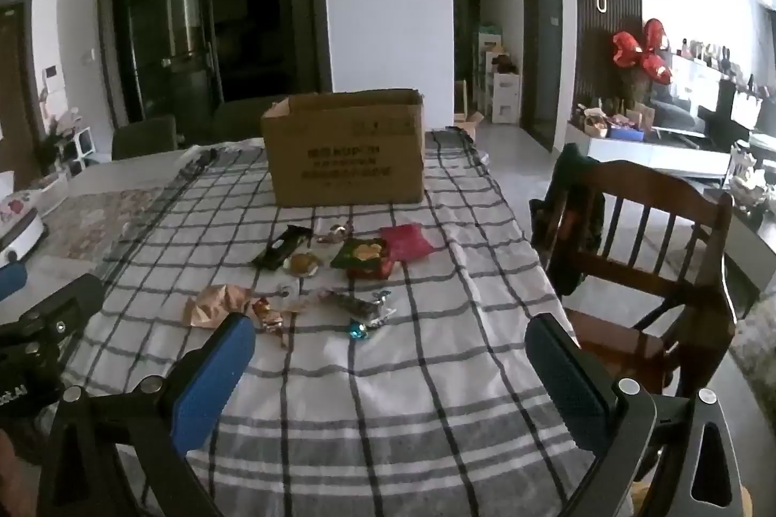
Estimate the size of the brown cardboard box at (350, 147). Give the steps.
Real span ≈ 22.6 cm
Endpoints: (266, 150), (423, 145)
Span in pixels = √((423 - 266)² + (150 - 145)²) = 157 px
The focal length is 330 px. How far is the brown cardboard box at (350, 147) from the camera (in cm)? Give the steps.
Distance = focal length · real span / span in pixels = 330 · 22.6 / 157 = 47.5 cm
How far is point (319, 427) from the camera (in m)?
0.21
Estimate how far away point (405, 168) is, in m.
0.47
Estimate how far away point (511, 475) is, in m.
0.16
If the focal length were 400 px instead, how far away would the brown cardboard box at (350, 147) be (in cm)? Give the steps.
Distance = focal length · real span / span in pixels = 400 · 22.6 / 157 = 57.6 cm
